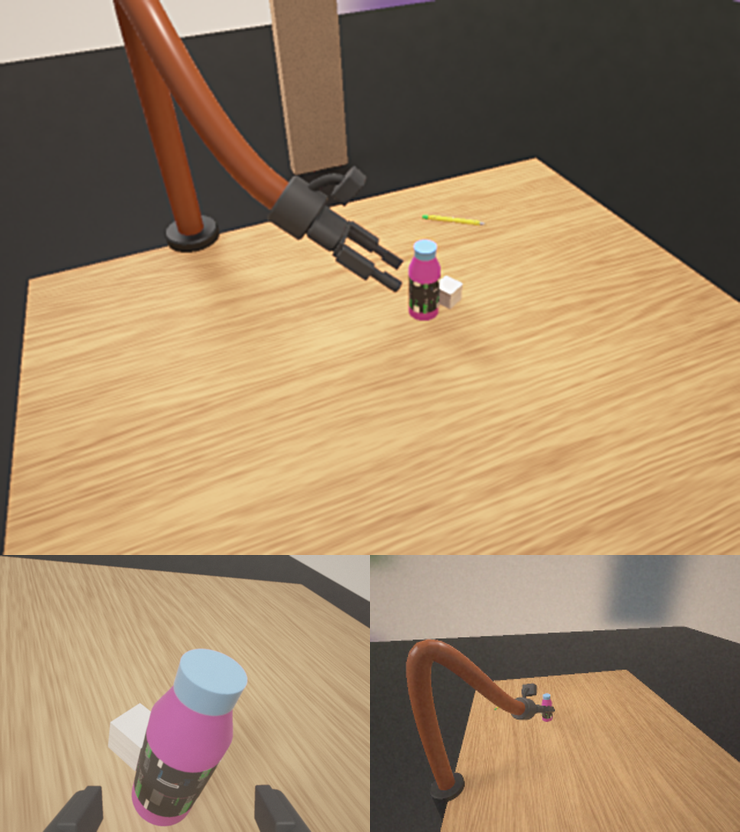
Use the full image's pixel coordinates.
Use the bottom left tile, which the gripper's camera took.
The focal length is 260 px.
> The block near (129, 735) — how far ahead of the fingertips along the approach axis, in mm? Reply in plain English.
For the fingertips to be even with the block near (129, 735), the arm must advance 62 mm.
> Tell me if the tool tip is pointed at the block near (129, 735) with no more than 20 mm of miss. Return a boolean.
False
